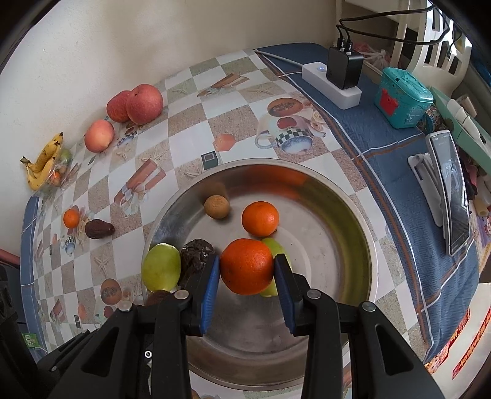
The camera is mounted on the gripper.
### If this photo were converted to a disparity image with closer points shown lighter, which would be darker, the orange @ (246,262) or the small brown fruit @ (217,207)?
the small brown fruit

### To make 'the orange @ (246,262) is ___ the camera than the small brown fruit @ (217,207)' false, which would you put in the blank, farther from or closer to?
farther from

